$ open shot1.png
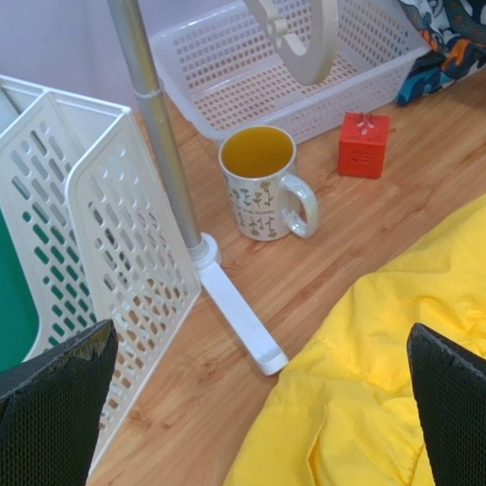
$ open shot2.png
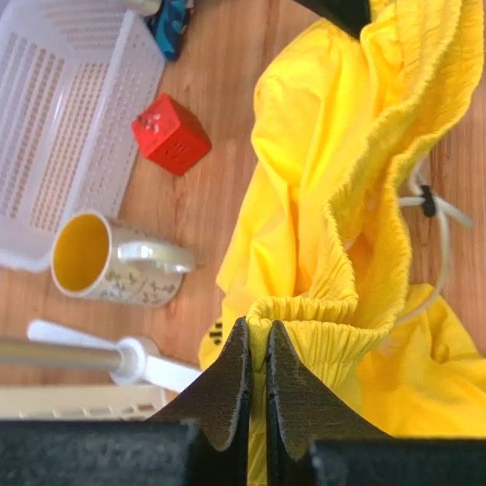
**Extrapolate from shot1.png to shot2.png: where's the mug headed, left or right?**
left

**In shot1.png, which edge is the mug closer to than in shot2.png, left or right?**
right

